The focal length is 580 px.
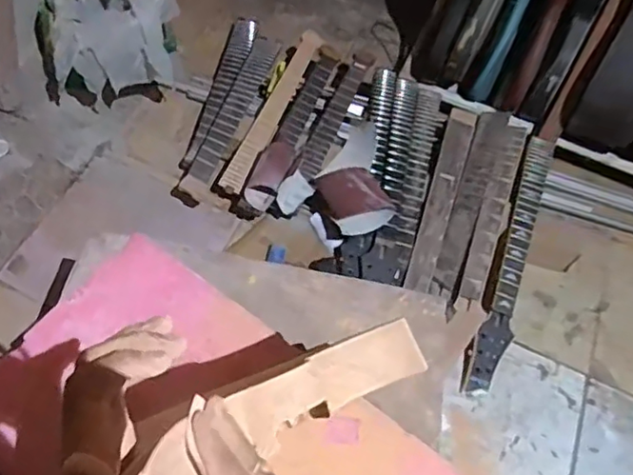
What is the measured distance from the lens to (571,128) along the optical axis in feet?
4.796

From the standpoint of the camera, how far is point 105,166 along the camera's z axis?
133.9 centimetres

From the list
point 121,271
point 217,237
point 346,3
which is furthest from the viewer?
point 346,3

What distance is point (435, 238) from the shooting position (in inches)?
50.46

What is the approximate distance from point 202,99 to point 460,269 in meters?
0.743

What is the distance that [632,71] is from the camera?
4.406 feet

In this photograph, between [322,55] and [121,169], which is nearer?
[121,169]

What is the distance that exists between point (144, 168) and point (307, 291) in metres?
0.726

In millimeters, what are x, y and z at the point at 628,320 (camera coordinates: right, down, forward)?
(661, 181, 1360)

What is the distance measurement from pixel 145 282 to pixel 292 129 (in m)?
0.726

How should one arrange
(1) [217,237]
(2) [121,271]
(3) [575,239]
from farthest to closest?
1. (3) [575,239]
2. (1) [217,237]
3. (2) [121,271]

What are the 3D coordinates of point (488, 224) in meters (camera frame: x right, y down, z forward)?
(0.364, -0.027, 1.329)

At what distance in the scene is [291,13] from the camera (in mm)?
1773

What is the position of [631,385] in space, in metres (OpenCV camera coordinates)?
(0.623, 0.300, 1.267)

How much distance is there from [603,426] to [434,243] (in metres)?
0.473

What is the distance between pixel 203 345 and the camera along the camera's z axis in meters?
0.728

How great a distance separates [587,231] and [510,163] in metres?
0.243

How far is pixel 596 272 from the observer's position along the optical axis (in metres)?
1.404

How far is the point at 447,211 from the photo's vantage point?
4.328 feet

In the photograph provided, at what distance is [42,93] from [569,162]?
134.6 cm

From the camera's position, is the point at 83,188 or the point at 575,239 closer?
the point at 83,188

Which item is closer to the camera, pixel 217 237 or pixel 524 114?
pixel 217 237

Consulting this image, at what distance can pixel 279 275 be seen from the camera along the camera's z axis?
2.603 feet
